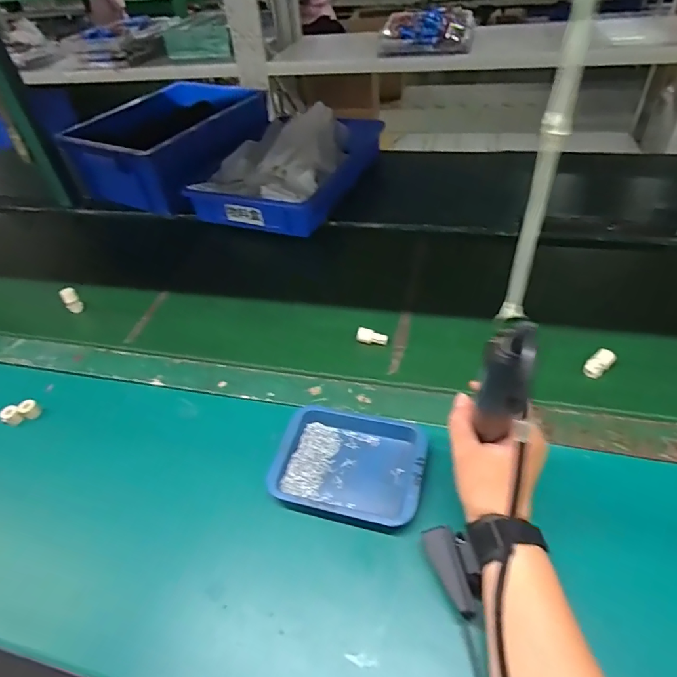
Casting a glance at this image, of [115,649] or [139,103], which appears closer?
[115,649]

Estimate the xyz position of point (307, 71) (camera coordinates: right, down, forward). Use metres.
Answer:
(-0.147, -1.261, 2.139)

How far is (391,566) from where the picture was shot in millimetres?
422

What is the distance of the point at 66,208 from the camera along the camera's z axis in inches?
40.21

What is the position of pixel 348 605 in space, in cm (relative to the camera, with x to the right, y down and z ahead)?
(0.9, 24.0, 40.7)

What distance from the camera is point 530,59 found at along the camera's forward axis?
1.880 meters

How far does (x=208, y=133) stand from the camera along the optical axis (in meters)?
0.957

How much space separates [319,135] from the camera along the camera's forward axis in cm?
100.9

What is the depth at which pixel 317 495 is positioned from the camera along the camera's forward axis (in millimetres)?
478

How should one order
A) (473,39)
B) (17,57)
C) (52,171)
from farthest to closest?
(17,57)
(473,39)
(52,171)

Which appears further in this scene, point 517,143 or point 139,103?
point 517,143

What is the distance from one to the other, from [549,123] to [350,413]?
401 millimetres

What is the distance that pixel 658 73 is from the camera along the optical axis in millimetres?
2113

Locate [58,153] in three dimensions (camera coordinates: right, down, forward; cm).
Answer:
(-59.8, -39.5, 96.9)

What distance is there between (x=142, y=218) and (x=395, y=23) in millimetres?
1664

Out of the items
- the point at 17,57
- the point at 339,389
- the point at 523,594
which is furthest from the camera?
the point at 17,57

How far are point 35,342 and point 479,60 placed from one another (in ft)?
6.608

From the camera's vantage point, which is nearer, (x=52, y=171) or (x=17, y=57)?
(x=52, y=171)

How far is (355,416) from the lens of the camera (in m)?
0.538

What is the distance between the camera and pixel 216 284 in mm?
1076

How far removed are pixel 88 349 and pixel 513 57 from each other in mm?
2027

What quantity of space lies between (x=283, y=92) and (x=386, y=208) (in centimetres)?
163.1

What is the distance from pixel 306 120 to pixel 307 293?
0.400 m
